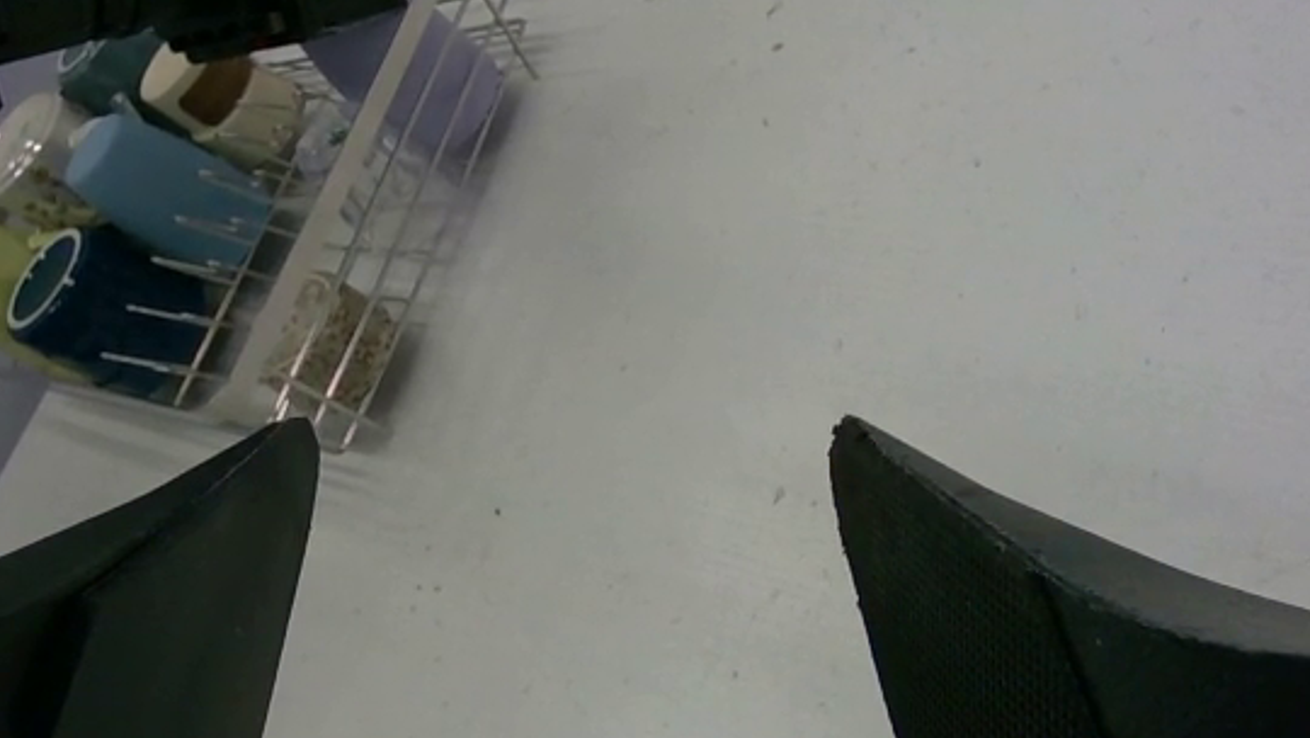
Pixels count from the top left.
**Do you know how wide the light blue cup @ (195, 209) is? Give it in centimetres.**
~6.7 centimetres

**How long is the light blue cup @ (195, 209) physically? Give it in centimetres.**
~12.0 centimetres

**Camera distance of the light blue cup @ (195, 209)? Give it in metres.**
~0.588 metres

